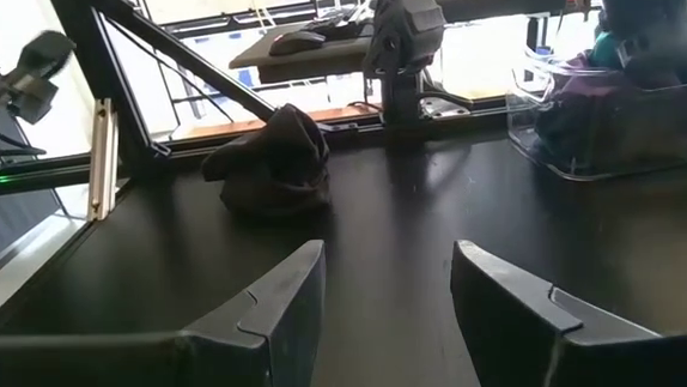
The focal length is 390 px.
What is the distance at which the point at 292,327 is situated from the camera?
0.072 meters

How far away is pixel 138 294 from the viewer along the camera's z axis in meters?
0.313

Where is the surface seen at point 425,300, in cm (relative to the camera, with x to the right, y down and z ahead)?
(5.6, 7.3, 26.4)

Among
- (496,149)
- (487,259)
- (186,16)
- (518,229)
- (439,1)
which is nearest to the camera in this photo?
(487,259)

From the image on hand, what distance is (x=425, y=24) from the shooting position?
440 mm

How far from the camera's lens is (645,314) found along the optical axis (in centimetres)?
22.9

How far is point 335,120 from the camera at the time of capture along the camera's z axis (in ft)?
1.844

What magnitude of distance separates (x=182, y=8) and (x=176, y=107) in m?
0.724

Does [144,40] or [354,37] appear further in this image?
[354,37]

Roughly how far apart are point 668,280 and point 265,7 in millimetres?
3069

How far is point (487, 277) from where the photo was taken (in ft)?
0.263

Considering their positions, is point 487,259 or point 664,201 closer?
point 487,259

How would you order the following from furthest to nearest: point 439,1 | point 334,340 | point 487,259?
point 439,1 → point 334,340 → point 487,259

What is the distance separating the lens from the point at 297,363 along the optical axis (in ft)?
0.249

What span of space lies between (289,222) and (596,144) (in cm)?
29.2

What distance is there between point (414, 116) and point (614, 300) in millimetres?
321

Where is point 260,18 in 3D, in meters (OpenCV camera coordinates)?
(-0.621, -1.306, 2.887)

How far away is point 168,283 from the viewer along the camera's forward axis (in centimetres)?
31.9

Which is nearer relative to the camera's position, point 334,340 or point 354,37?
point 334,340

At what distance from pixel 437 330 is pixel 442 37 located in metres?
0.359

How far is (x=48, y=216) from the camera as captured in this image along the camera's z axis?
218.1 centimetres

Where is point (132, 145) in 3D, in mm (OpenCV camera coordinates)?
(-268, -61, 496)

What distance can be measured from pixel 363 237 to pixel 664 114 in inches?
11.20
